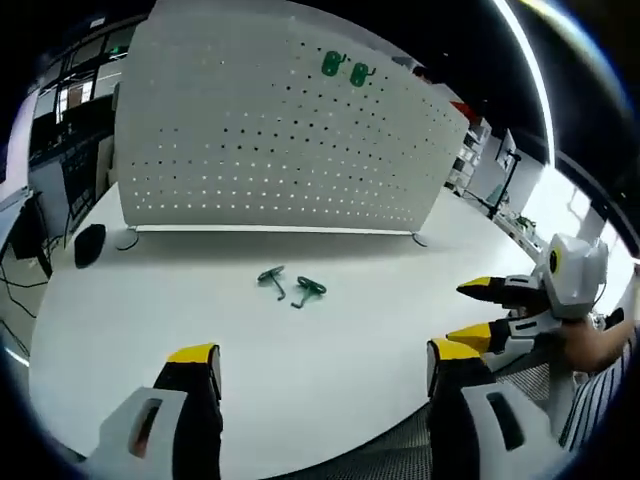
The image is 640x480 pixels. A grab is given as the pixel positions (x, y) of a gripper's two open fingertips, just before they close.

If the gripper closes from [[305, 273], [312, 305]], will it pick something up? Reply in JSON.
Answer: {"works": true}

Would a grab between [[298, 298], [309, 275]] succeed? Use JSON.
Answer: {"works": true}

